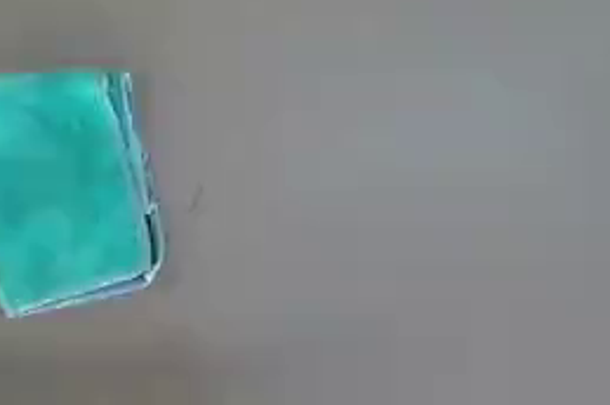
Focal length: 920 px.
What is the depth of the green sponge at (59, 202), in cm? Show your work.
Actual span ≈ 14.5 cm
Edges: (33, 75), (80, 301)
Span in the image = sqrt((80 - 33)^2 + (301 - 75)^2) = 231 px
Depth = focal length * actual span / span in the image = 920 * 14.5 / 231 = 57.7 cm
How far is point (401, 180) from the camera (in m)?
0.591
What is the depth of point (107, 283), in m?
0.600
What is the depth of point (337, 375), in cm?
61.0
